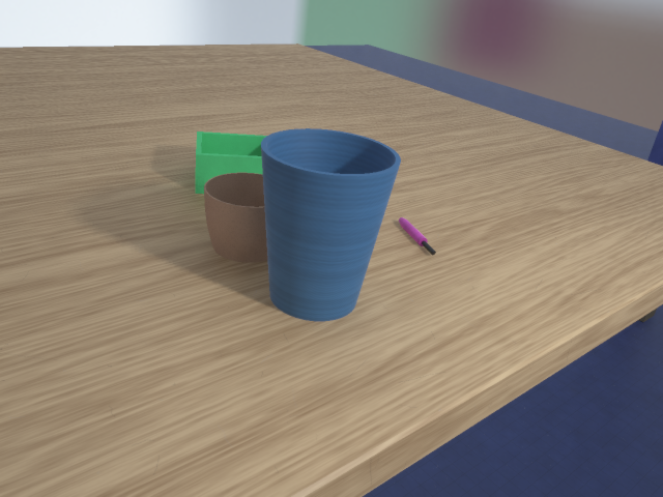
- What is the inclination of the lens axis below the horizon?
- About 27°
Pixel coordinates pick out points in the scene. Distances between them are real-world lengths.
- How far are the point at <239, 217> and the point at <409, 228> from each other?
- About 15.5 centimeters
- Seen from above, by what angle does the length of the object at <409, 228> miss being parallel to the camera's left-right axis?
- About 70°
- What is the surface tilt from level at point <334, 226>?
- About 83°
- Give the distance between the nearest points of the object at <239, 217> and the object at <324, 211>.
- About 1.3 centimeters
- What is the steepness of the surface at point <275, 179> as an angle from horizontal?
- About 83°
